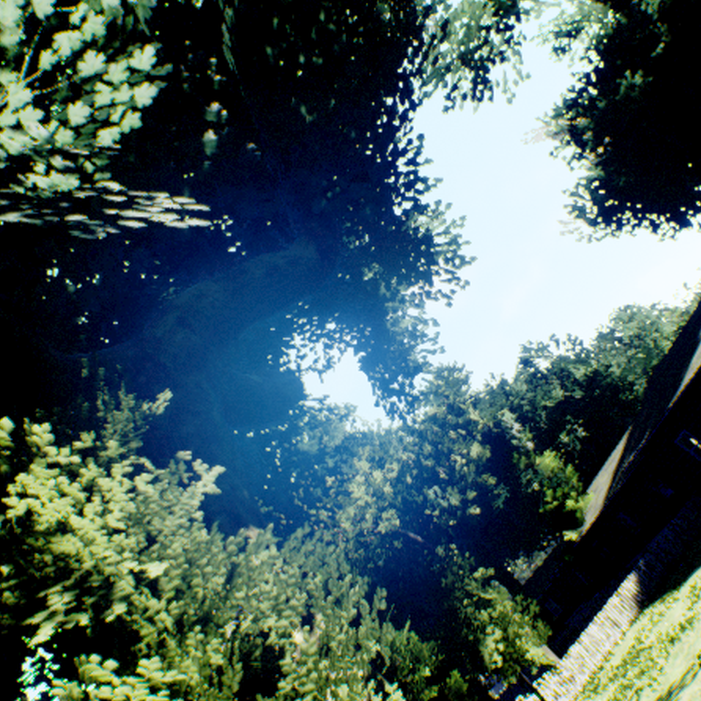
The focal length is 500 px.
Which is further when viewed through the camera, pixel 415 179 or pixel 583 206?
pixel 583 206

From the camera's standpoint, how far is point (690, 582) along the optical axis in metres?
17.9

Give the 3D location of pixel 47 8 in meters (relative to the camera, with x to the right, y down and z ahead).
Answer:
(-3.55, -4.06, 6.25)

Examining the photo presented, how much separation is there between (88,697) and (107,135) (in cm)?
691

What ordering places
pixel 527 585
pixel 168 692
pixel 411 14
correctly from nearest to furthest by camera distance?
1. pixel 168 692
2. pixel 411 14
3. pixel 527 585

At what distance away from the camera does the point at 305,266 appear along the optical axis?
15898mm

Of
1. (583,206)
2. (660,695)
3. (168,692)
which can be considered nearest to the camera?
(168,692)

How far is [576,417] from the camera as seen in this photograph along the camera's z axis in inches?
1945

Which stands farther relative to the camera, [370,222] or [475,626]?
[370,222]

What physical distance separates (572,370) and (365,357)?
33.3 metres

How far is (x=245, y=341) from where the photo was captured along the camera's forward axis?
23706 millimetres

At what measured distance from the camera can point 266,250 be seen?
24.7 meters

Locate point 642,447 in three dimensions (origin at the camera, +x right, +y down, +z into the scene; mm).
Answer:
(13846, 4565, 22684)

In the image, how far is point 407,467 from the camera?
40.8 metres

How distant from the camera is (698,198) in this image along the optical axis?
31751mm

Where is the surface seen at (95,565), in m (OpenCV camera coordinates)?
(-2.33, 1.97, 4.94)

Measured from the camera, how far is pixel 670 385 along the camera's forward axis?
21.8 meters

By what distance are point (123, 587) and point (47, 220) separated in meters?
4.58

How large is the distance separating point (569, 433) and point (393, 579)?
67.8 ft

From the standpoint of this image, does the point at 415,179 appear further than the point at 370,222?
No

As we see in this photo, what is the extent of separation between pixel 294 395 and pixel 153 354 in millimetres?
6259

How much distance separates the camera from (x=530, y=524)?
42238 millimetres

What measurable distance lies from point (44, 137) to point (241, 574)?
5.12 meters
